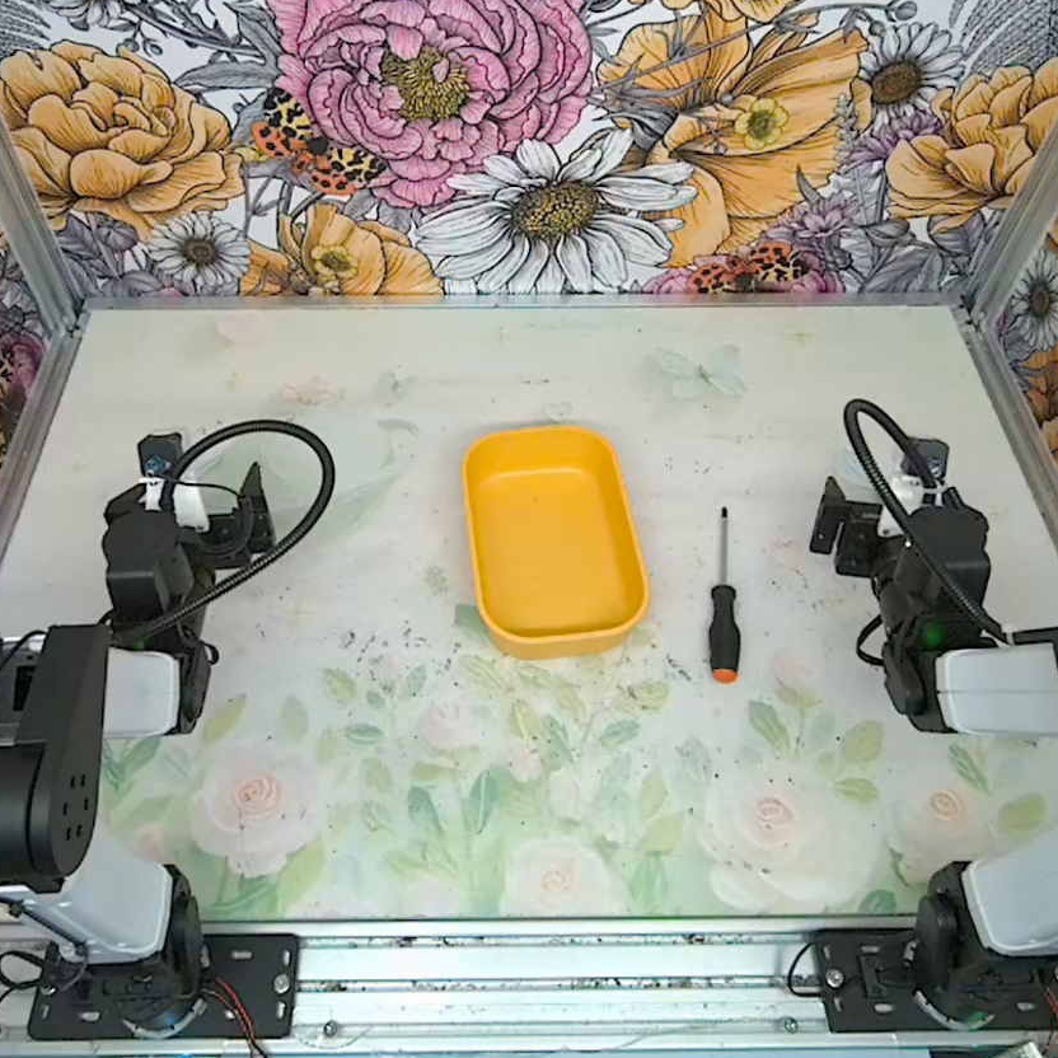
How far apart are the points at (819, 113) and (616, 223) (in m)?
0.261
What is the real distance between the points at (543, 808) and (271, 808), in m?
0.238
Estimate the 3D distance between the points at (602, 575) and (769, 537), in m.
0.192
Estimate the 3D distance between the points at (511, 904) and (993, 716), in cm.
41.0
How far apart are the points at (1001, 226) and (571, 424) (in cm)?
59.2
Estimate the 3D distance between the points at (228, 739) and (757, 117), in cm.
84.9
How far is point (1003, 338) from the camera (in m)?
1.255
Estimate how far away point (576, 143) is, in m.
1.098
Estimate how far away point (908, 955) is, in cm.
75.5
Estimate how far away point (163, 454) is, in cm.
79.6
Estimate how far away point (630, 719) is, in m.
0.897
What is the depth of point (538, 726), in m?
0.890
